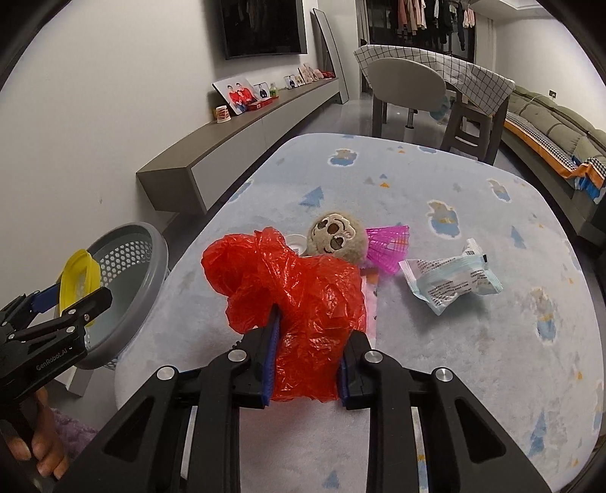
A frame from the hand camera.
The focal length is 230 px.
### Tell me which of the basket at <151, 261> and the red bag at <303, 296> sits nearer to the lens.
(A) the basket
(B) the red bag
(B)

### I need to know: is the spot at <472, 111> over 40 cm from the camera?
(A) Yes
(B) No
(A)

